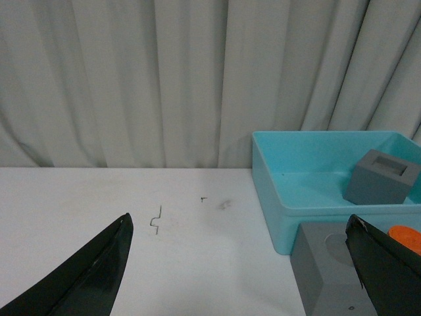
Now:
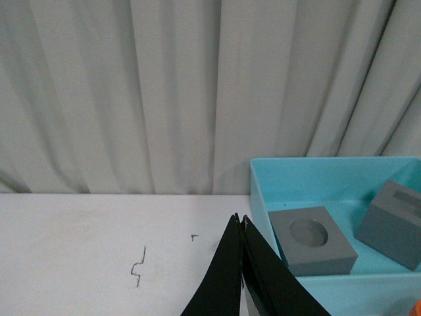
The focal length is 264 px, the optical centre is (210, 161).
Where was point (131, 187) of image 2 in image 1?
[145, 161]
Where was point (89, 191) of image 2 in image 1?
[107, 166]
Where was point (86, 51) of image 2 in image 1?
[116, 33]
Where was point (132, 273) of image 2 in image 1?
[151, 225]
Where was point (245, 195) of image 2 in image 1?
[247, 169]
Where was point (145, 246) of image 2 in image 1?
[160, 205]
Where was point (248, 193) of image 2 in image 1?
[250, 167]
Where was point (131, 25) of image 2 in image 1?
[154, 12]
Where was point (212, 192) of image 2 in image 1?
[217, 166]
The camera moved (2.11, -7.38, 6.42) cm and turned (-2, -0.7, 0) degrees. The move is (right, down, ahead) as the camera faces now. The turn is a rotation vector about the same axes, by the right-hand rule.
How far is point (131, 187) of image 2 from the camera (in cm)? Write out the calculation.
Match in image 1: (145, 161)
Lens distortion: small
With the camera's turn undone = (145, 161) rotated by (2, 0.7, 0) degrees = (148, 152)
Parallax in y = 152 - 187 = -35 px
Pixels from centre = 152 - 161 = -9 px
Depth = (focal length * move down - pixels from centre * move ahead) / parallax = (264 * (-7.38) - (-9) * 6.42) / (-35) = (-1948.32 - (-57.78)) / (-35) = -1890.54 / (-35) = 54.0 cm
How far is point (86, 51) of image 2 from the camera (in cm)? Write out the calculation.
Match in image 1: (116, 33)
Lens distortion: small
With the camera's turn undone = (116, 33) rotated by (2, 0.7, 0) degrees = (118, 22)
Parallax in x = 118 - 86 = 32 px
Pixels from centre = 118 - 210 = -92 px
Depth = (focal length * move right - pixels from centre * move ahead) / parallax = (264 * 2.11 - (-92) * 6.42) / 32 = (557.04 - (-590.64)) / 32 = 1147.68 / 32 = 35.9 cm
